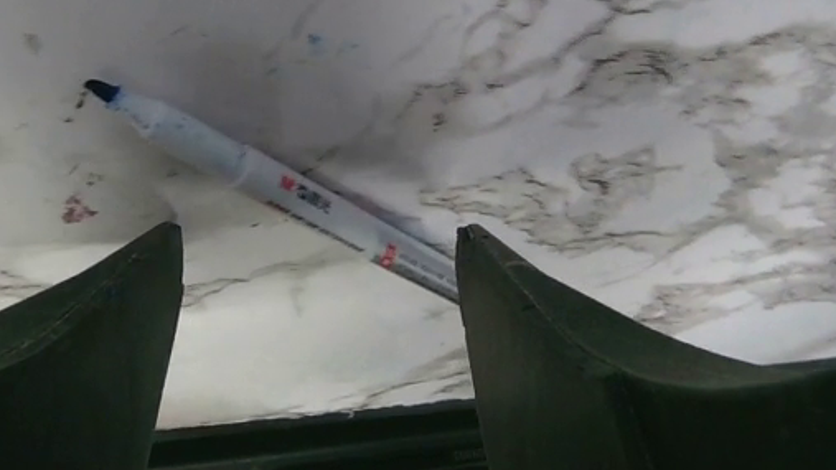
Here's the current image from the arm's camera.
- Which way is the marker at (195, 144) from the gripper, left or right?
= left
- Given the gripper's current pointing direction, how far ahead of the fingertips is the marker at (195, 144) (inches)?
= 0.2
